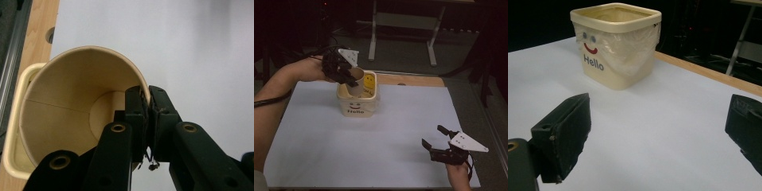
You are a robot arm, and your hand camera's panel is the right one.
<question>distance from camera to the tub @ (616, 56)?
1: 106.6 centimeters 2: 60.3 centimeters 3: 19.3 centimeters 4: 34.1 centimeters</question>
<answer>4: 34.1 centimeters</answer>
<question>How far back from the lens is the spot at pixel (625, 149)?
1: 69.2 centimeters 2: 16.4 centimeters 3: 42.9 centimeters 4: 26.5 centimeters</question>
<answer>4: 26.5 centimeters</answer>
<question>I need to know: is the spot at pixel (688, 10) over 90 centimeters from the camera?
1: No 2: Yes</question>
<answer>2: Yes</answer>
